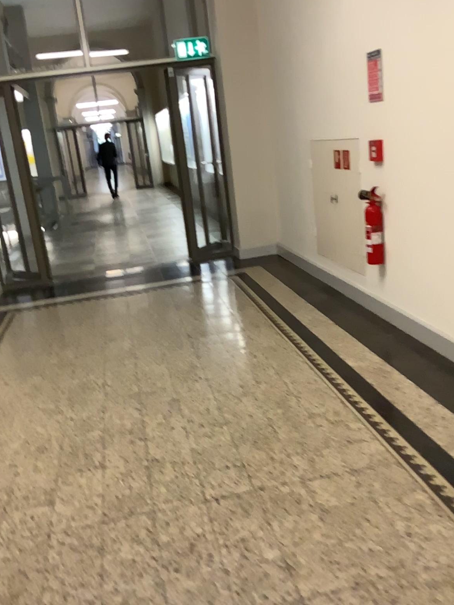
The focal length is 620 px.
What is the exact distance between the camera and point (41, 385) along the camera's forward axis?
3.84 metres

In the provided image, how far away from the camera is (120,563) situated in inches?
83.7

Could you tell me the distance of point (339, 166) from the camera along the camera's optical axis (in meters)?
4.69

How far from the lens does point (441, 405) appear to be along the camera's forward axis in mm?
2979

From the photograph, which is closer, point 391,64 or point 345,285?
point 391,64

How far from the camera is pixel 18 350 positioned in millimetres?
4588

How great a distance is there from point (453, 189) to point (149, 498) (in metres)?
2.14

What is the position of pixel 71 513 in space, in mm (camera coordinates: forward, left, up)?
(2440, 618, -836)

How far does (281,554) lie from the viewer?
82.0 inches

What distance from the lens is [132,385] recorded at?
12.0 ft

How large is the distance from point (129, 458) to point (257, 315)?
2176mm

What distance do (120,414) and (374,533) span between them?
159cm

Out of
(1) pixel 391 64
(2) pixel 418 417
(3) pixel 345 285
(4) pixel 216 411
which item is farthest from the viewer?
(3) pixel 345 285

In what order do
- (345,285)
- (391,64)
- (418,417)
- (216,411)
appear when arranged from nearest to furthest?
(418,417)
(216,411)
(391,64)
(345,285)

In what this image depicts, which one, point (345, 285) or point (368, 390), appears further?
point (345, 285)

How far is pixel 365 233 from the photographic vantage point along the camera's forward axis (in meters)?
4.42

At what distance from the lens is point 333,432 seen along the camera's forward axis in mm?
2845

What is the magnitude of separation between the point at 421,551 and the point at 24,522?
148 cm

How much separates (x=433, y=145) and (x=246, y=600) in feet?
8.20

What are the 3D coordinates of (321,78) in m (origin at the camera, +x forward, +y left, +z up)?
(4.73, -0.72, 1.71)

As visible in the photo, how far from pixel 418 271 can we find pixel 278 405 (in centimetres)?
129

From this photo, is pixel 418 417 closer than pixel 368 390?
Yes

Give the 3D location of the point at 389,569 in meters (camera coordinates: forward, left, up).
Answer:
(1.96, -0.51, -0.84)
